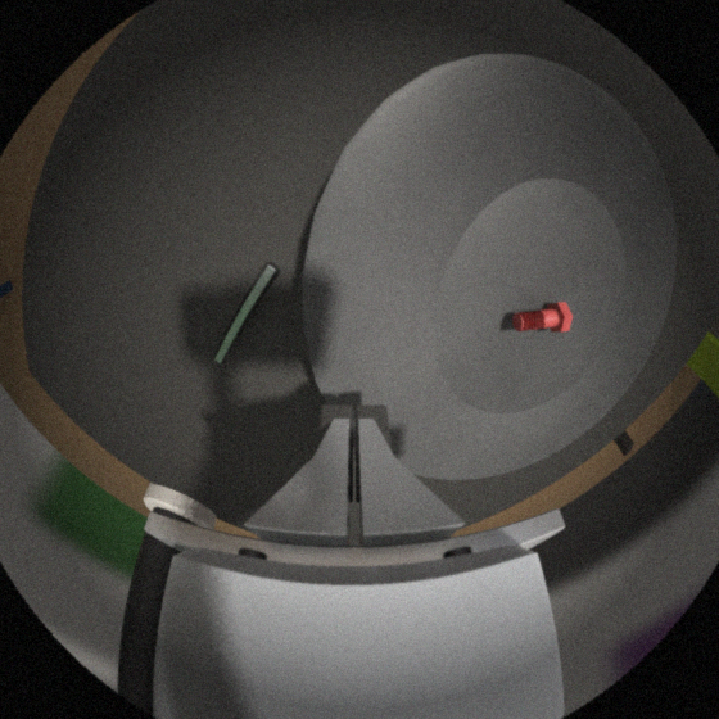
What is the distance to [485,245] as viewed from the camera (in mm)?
78

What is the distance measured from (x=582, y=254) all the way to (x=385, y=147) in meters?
0.096

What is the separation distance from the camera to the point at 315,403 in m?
0.122

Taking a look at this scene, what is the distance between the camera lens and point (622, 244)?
7.1 centimetres

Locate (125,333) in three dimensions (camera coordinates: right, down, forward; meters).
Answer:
(-0.122, -0.014, 0.093)

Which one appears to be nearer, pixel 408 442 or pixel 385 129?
pixel 385 129

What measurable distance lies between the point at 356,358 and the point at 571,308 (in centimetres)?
10.6

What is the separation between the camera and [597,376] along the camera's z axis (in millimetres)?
114

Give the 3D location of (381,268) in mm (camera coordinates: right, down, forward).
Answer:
(7, -28, 75)

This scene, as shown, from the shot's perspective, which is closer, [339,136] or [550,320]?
[339,136]

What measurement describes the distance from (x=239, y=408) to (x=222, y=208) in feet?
0.316

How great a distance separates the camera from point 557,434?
0.133 m

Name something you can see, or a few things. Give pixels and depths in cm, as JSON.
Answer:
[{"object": "plate", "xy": [483, 251], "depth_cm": 7.9}, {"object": "bolt", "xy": [545, 319], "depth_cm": 8.5}]

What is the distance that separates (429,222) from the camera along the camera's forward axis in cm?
7.0

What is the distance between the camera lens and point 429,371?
10.7 cm

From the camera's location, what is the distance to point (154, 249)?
7.4 cm

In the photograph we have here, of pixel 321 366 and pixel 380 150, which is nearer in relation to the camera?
pixel 380 150

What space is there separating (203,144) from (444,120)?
0.079m
